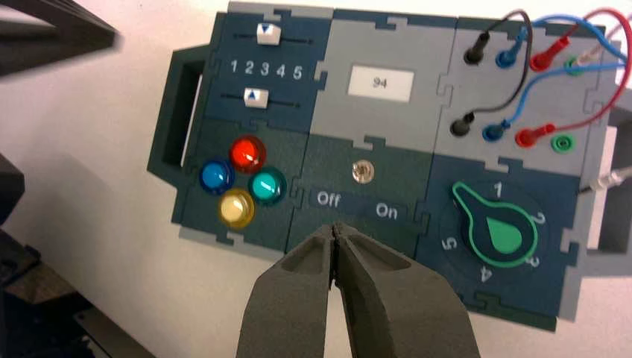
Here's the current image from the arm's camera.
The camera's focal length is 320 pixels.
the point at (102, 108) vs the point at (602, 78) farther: the point at (102, 108)
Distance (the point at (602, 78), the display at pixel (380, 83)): 14.7 cm
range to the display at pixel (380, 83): 24.4 cm
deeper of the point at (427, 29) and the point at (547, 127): the point at (427, 29)
